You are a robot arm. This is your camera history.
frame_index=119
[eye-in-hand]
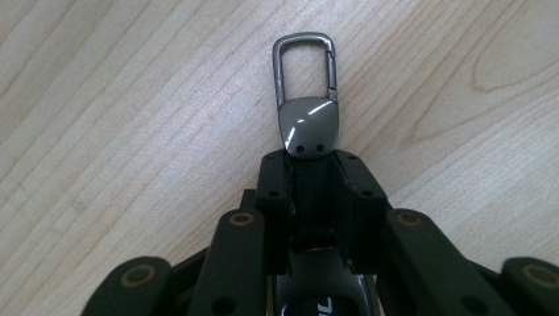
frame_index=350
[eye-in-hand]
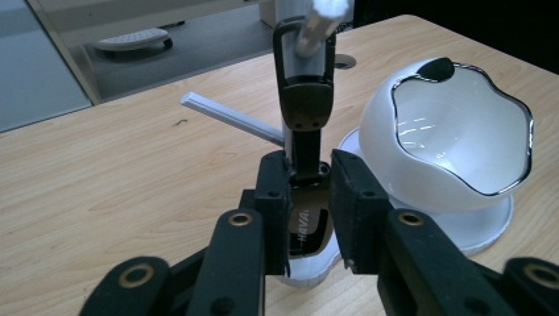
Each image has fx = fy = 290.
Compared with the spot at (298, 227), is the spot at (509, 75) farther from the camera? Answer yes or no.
yes
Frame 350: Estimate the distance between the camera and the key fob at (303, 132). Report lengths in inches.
3.9 inches
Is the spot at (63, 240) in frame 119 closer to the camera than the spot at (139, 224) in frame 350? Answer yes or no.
yes
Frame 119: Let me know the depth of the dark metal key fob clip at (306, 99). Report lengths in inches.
3.4 inches
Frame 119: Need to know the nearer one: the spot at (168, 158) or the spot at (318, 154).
the spot at (318, 154)
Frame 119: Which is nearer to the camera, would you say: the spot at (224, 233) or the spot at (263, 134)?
the spot at (224, 233)
